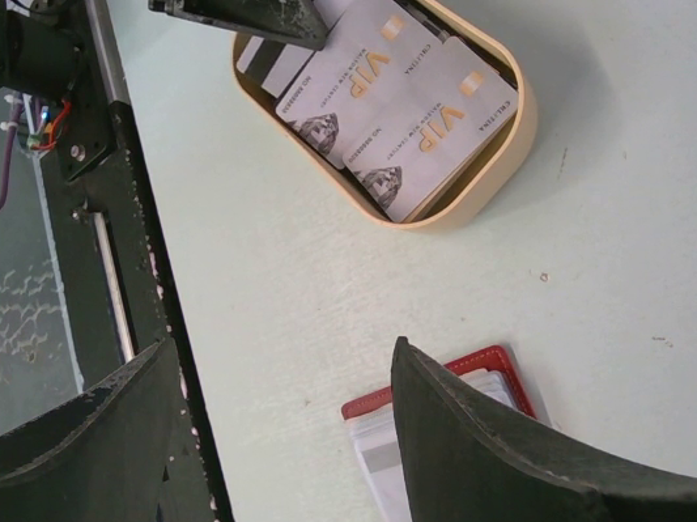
Would you say the beige tray or the silvery credit card near (x=382, y=45) is farther from the camera?
The silvery credit card is the farther one.
Work out how long the silvery credit card near (x=382, y=45) is. Report lengths in cm.
close to 8.8 centimetres
